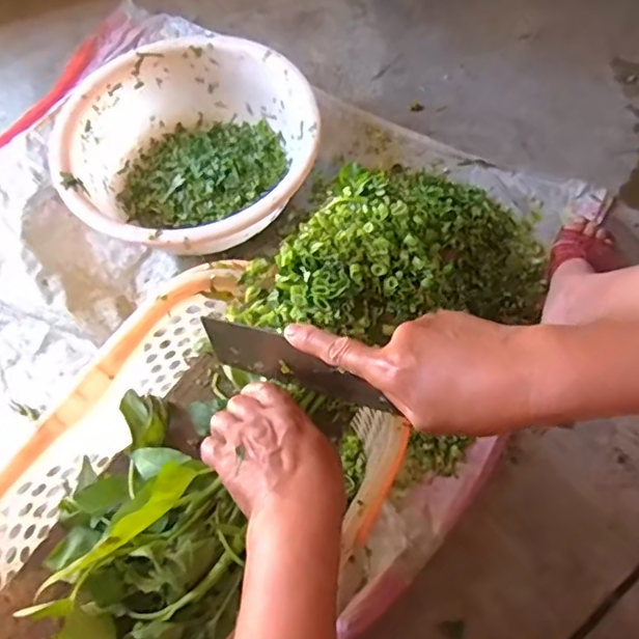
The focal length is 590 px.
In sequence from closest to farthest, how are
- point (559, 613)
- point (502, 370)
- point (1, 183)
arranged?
point (502, 370) → point (559, 613) → point (1, 183)

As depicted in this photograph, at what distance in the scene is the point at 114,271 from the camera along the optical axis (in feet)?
2.783

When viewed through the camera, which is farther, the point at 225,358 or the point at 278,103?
the point at 278,103

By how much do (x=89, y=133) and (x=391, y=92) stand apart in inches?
19.32

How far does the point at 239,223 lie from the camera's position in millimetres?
733

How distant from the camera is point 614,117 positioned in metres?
0.944

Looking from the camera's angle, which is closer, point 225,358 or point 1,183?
point 225,358

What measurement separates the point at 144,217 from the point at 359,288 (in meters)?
0.474

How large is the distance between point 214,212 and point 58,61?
508 millimetres

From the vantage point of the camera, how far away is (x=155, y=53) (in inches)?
34.76

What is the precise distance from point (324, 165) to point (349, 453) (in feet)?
1.523

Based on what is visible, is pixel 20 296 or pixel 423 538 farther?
pixel 20 296

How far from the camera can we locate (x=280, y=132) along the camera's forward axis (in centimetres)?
92.2

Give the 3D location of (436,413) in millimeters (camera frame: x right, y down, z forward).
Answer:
(67, 54, 336)

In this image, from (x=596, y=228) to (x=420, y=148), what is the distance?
289mm

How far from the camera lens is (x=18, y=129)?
0.949m

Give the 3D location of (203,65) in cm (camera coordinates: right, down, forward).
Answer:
(-18.0, -39.4, 91.0)

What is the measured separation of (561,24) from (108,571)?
1.081 meters

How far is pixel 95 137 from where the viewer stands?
873 mm

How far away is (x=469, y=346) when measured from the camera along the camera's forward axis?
33.9 cm

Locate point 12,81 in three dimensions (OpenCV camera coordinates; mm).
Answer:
(-537, -417, 1025)

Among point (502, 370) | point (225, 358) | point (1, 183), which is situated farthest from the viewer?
point (1, 183)

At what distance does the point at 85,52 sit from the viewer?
3.362 feet
